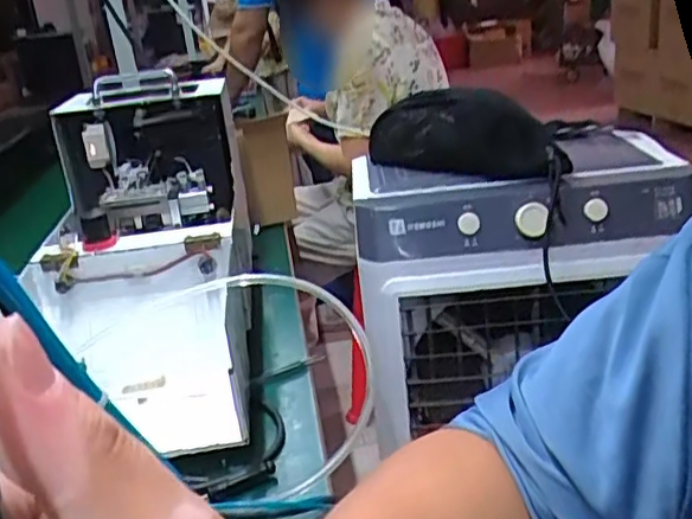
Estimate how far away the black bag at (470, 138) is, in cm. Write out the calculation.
Opposite edges: (369, 136), (571, 161)
True size ≈ 26.7 cm
Size in the image = √((571 − 369)² + (161 − 136)²) = 204 px
Focal length ≈ 710 px
Distance = focal length × true size ÷ size in the image = 710 × 26.7 ÷ 204 = 92.9 cm
